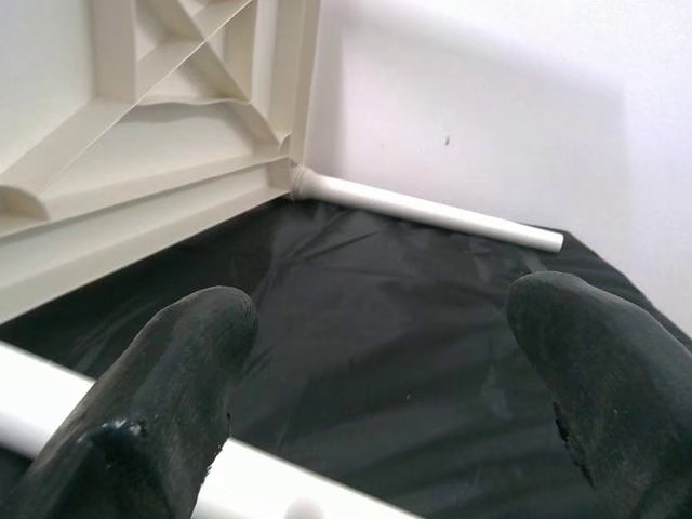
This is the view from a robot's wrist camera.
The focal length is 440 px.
Q1. How far apart are point column 481, row 446 and point column 72, row 282 in real space, point to point, in meters?
A1. roughly 0.283 m

Q2. Quick one: depth of point column 245, row 165, in meters?
A2. roughly 0.490 m

Q3. What's the camera depth reading for point column 72, row 282, in meters?
A3. roughly 0.304 m

Q4. What is the distance between the camera and point column 484, row 490, in meters?
A4. roughly 0.190 m

Q5. Depth to point column 481, row 446, please. Measure in meters.
A5. roughly 0.215 m

Q6. Give the 3D distance separating point column 125, row 292 and point column 245, row 165. Measure in meters.
A6. roughly 0.225 m

